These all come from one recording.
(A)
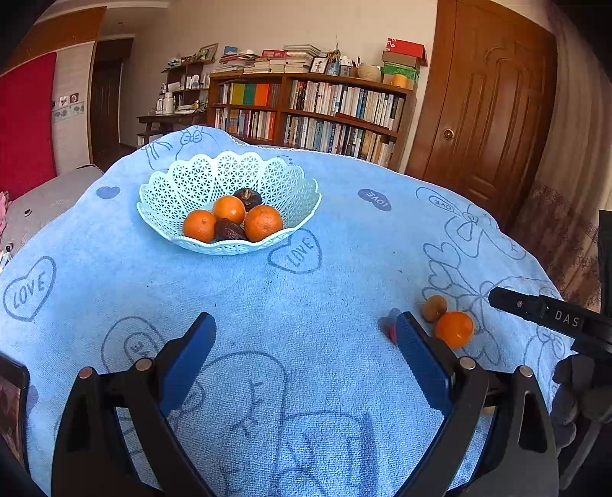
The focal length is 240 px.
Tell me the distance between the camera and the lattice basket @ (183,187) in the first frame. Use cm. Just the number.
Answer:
29.3
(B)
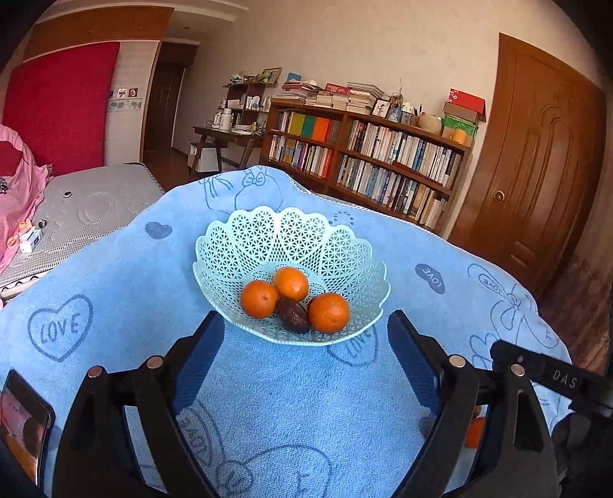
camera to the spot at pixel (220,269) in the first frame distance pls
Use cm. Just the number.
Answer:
22.1
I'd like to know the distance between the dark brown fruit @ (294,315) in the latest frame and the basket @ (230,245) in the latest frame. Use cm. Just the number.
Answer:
13.0
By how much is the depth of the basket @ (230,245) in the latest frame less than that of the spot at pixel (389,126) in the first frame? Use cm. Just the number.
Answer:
84.9
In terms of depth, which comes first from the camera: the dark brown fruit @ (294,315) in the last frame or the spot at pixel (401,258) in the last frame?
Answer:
dark brown fruit @ (294,315) in the last frame
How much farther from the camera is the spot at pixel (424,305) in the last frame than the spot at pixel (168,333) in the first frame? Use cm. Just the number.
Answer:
16.0
